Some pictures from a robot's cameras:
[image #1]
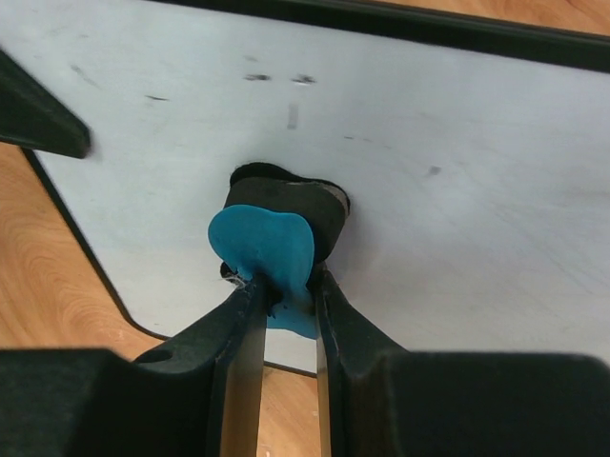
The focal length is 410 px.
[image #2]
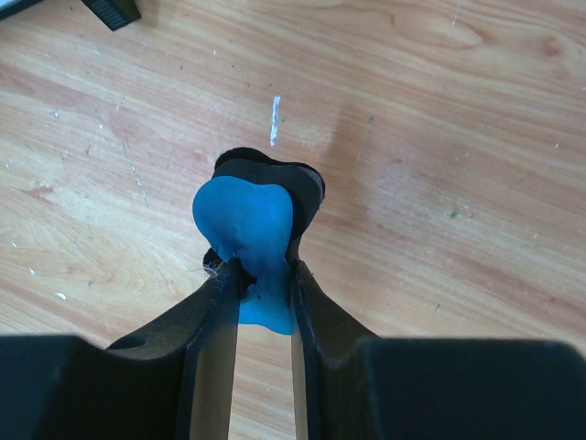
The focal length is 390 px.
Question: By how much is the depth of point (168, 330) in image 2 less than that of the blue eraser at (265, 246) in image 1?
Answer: 36 millimetres.

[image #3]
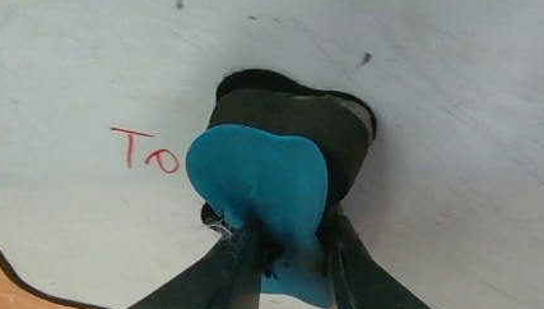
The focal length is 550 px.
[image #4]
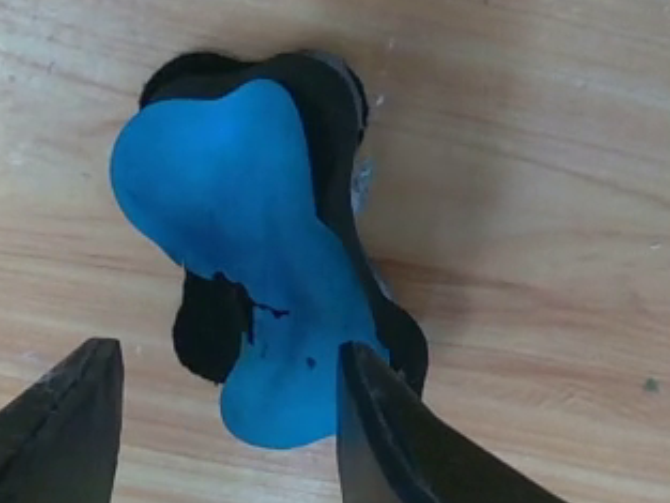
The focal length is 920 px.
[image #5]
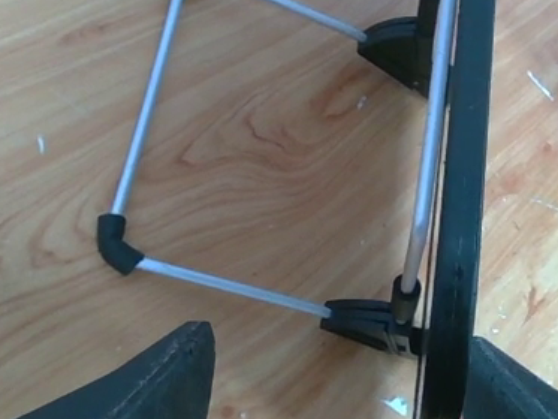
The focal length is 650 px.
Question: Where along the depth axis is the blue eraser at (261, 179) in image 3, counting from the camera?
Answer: 120 millimetres.

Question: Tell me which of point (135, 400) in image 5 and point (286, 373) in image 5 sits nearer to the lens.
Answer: Point (135, 400) in image 5.

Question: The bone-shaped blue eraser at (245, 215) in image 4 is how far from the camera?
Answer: 139 millimetres.

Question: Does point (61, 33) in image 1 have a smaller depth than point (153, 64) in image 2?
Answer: Yes.

